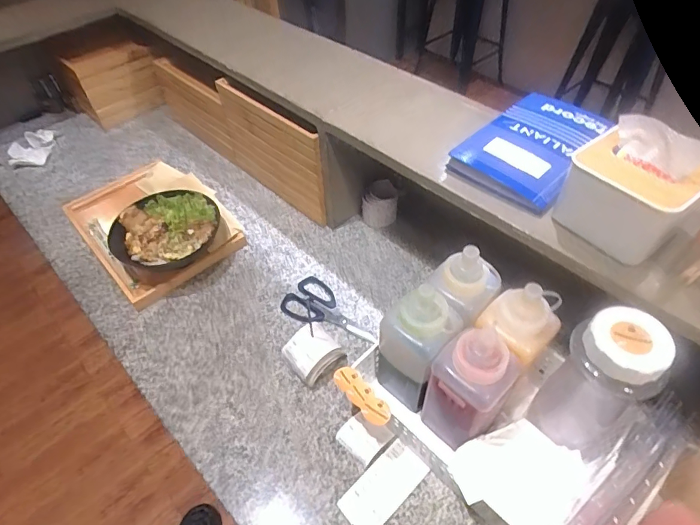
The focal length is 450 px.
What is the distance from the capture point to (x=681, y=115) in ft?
6.48

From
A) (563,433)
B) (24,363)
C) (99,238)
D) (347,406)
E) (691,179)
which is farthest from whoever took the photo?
(24,363)

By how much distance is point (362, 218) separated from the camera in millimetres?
847

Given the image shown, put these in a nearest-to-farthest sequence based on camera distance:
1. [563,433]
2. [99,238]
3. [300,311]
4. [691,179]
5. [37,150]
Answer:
[691,179]
[563,433]
[300,311]
[99,238]
[37,150]

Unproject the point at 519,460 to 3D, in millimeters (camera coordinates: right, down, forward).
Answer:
(188, 221, 505)

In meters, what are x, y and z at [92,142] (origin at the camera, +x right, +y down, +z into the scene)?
(-0.577, -0.270, 1.017)

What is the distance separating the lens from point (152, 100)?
1.08 m

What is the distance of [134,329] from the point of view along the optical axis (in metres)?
0.72

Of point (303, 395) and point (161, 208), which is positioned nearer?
point (303, 395)

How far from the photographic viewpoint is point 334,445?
0.60 m

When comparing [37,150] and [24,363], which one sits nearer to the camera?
[37,150]

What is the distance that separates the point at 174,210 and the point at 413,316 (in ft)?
1.60

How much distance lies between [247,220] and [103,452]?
101.3 cm

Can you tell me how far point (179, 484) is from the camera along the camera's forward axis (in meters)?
1.36

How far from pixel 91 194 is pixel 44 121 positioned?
0.38 m

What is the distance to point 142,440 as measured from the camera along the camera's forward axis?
141.3 cm

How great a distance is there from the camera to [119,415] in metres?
1.45

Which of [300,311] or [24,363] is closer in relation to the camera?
[300,311]

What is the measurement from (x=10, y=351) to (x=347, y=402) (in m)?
1.50

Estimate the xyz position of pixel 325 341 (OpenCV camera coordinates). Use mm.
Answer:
(-34, 111, 638)

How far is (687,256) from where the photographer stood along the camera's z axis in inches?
18.33

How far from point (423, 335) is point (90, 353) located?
1.41 metres

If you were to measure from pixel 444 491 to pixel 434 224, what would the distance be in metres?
0.42
